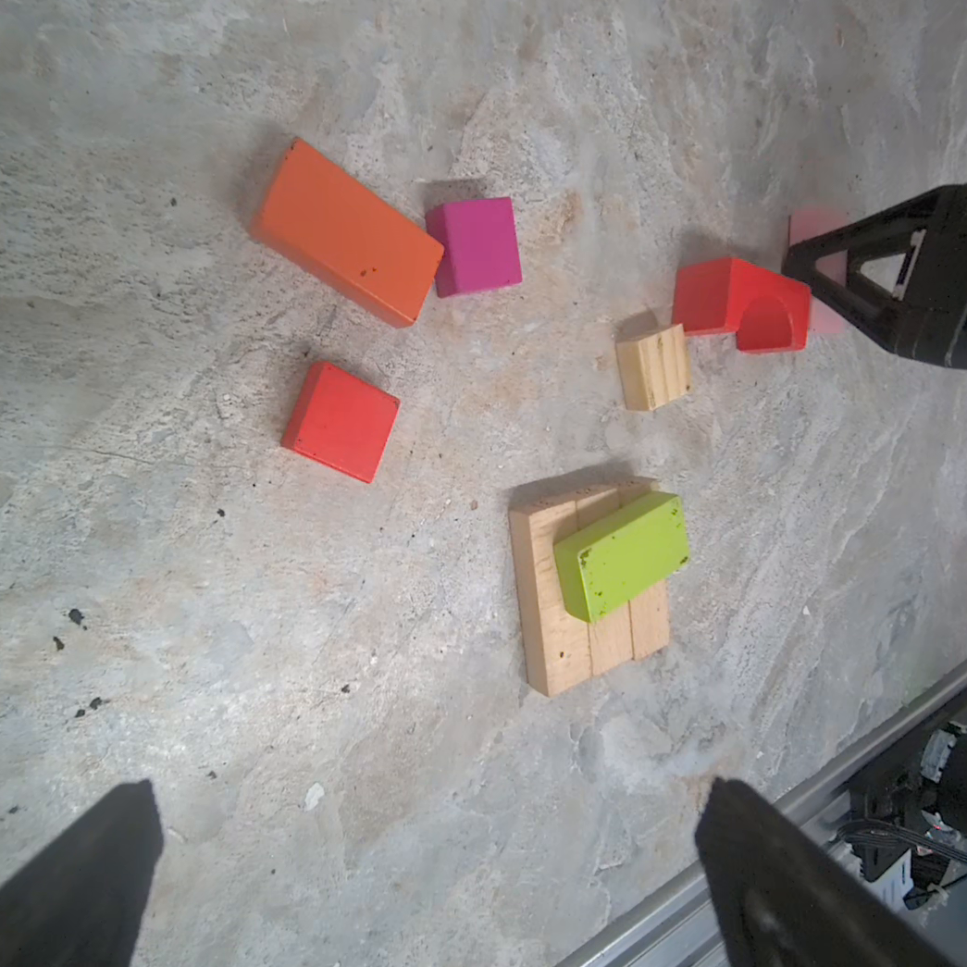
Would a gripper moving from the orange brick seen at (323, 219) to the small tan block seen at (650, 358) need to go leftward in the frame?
No.

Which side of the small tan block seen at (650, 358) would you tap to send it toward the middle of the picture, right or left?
Right.

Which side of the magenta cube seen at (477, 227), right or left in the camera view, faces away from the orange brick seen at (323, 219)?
Right.

